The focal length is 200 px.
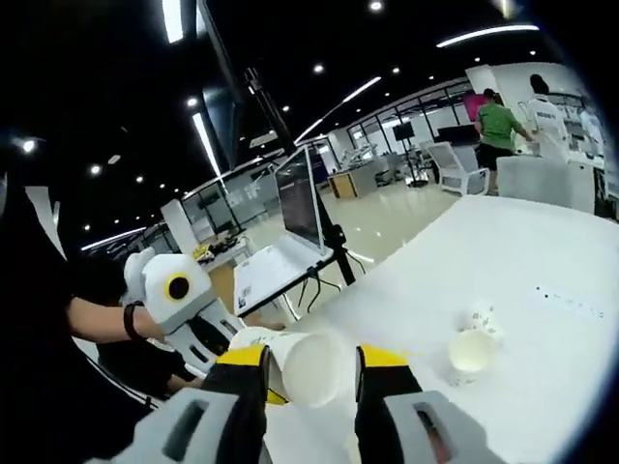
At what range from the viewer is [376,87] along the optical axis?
340.0 cm

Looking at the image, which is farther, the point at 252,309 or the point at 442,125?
the point at 442,125

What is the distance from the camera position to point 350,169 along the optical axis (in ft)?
14.447

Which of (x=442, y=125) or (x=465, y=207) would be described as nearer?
(x=465, y=207)

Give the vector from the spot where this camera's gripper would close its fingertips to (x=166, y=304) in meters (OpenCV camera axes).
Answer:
(-0.144, -0.003, 0.019)

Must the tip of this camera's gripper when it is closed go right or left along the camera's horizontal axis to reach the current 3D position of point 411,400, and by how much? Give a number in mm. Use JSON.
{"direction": "right", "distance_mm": 26}

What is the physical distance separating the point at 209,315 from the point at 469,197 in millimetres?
1116

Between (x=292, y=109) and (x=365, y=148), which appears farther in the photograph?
(x=365, y=148)

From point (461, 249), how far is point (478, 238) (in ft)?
0.303

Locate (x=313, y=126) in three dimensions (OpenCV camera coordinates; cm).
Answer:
(6.7, -312.3, 450.3)

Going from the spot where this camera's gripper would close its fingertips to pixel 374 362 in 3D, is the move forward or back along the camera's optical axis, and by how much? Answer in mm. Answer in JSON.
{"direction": "back", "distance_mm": 40}

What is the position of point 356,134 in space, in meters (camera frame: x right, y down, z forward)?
(1.256, -3.159, 4.906)

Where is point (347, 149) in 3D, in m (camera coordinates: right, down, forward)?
(1.006, -2.732, 5.056)

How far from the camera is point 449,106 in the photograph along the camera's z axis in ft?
9.883

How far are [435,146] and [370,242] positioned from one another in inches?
52.86

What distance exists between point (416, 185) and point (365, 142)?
2.134m

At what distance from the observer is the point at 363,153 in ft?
14.921

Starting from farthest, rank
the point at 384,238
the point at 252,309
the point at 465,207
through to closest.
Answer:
the point at 384,238 → the point at 465,207 → the point at 252,309

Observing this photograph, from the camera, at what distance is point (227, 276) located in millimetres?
1671

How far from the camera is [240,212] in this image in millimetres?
5156

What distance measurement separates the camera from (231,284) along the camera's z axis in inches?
66.99

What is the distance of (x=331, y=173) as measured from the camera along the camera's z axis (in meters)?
5.044

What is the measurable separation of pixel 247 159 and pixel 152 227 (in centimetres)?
341.0

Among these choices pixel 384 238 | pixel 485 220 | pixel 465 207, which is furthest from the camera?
pixel 384 238

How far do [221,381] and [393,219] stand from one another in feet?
9.564

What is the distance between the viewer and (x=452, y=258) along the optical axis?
0.484m

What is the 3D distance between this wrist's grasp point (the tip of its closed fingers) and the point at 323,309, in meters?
0.434
